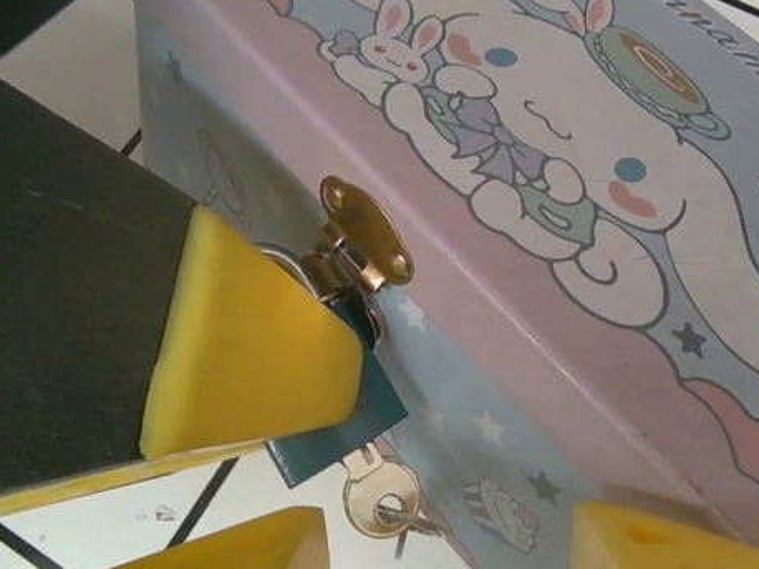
does the tool need to go right to center on the brass hasp @ <355, 234>
Write 1 for yes and 0 for no. 0
Relative to the gripper, where exactly is the blue padlock @ <340, 432>: left/right, above/below, ahead/behind? Answer in a sentence. For the tool tip to get to the blue padlock @ <340, 432>, move it 1.8 cm to the left, 0.1 cm up and 2.3 cm forward.
to reach the pastel cartoon-printed tin box @ <600, 208> do the jaws go right? Write 1 for yes and 0 for no. 1
Give the lateral move that would center the gripper on the small silver key @ <380, 493>. Answer in a sentence. Centering the tool tip on the small silver key @ <380, 493> calls for a sideways translation of 1.2 cm to the left.
How much do I need to move up or down, in my own frame, to center the gripper on the pastel cartoon-printed tin box @ <600, 208>? Answer in a sentence. To line the gripper up with the pastel cartoon-printed tin box @ <600, 208> in its own frame, it must move 3.6 cm up.
